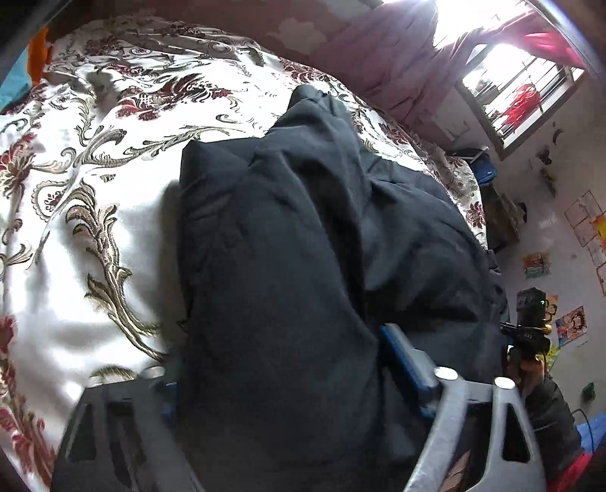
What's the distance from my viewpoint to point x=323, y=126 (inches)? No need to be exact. 5 in or so.
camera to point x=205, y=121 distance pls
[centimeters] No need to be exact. The camera is 19 cm from point x=205, y=121.
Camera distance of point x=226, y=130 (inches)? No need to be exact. Estimated at 8 in.
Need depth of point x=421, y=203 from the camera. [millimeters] Looks like 154 mm.
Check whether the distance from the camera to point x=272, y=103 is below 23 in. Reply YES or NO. YES.
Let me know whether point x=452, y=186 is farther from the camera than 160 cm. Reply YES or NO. NO.
